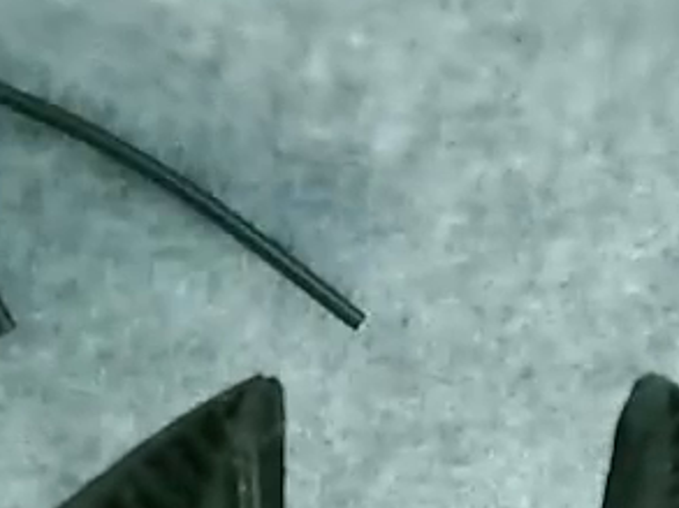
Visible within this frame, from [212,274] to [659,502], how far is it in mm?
83

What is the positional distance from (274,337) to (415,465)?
31 millimetres

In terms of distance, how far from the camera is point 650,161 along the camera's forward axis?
163 mm

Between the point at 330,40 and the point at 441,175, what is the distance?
0.027 metres

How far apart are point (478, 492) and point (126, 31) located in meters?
0.092

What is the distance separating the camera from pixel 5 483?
0.564 ft

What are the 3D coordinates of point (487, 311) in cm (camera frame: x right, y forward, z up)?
(2.4, 16.7, -0.9)

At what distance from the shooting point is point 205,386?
0.555 feet

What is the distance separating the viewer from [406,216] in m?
0.165

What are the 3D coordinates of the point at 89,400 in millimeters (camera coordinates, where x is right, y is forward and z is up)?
(-40, 169, -23)

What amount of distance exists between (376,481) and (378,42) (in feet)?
0.231

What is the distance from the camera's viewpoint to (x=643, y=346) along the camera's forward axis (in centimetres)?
16.8

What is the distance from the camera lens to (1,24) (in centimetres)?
15.9

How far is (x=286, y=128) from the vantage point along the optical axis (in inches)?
6.38

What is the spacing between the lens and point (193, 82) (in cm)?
16.1

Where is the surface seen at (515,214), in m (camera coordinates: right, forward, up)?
(0.028, 0.165, 0.006)

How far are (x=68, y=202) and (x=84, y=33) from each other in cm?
2.6

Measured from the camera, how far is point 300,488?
0.172 m
